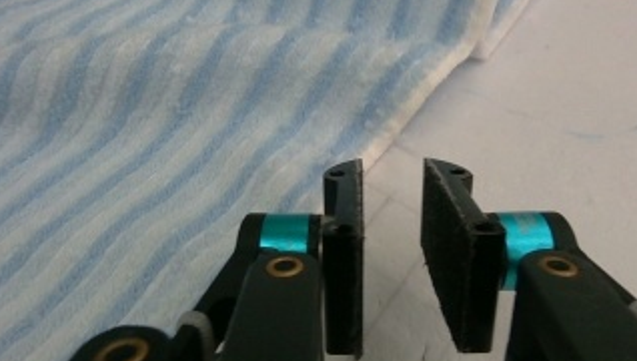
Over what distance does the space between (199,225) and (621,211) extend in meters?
0.134

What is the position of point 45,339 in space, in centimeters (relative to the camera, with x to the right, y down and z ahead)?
(-7.5, 4.4, 12.5)

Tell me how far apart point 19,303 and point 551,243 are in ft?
0.466

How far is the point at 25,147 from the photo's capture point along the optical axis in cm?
16.6

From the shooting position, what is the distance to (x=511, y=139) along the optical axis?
0.151m

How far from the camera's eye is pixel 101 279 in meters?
0.133

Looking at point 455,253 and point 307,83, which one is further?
point 307,83

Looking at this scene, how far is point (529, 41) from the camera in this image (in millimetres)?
180

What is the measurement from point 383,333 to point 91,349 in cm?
7.9

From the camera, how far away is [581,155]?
145 mm

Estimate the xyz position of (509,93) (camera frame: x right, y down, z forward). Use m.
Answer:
(0.074, -0.034, 0.164)

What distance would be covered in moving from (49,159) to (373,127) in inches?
4.58

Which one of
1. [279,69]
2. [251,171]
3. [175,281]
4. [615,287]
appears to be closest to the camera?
[615,287]

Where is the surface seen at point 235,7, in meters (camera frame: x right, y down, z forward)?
(-0.038, -0.080, 0.204)

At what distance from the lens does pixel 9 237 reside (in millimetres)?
144

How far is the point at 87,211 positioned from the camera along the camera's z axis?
147 mm

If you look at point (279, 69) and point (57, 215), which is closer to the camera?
point (57, 215)

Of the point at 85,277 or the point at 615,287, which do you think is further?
the point at 85,277

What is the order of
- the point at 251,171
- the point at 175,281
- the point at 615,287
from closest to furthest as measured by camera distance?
the point at 615,287, the point at 175,281, the point at 251,171

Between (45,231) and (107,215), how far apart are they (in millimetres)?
20

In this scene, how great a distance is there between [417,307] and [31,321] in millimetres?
109

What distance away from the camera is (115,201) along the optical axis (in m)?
0.148

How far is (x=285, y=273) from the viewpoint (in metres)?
0.068
